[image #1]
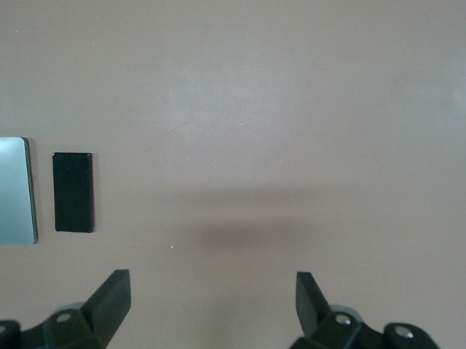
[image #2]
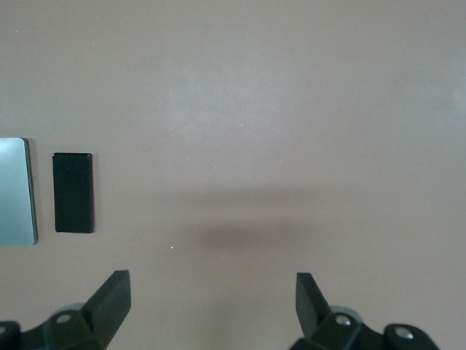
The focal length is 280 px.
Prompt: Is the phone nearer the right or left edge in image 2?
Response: left

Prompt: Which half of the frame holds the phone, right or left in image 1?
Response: left

